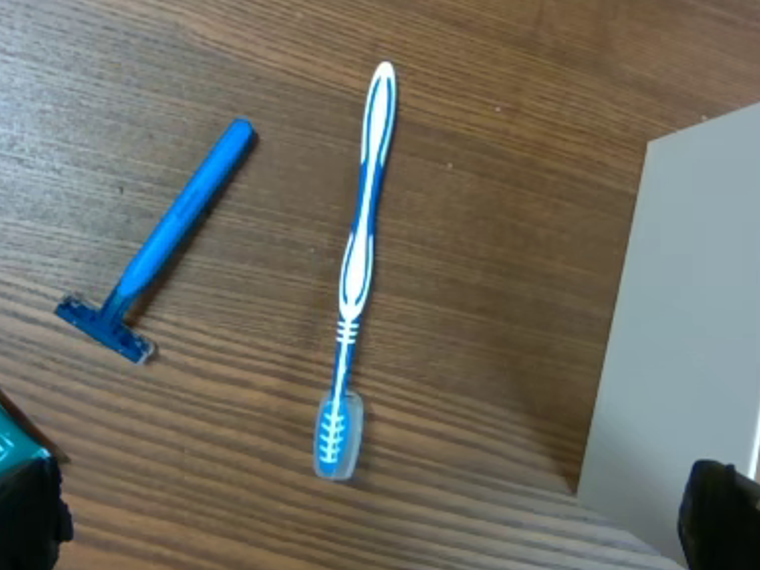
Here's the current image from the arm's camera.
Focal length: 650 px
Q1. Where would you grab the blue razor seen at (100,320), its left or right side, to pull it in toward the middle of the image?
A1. right

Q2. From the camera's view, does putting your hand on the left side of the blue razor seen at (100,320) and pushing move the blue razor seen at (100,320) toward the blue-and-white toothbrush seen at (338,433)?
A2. yes

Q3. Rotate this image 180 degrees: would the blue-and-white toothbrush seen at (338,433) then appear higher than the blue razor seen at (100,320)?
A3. yes

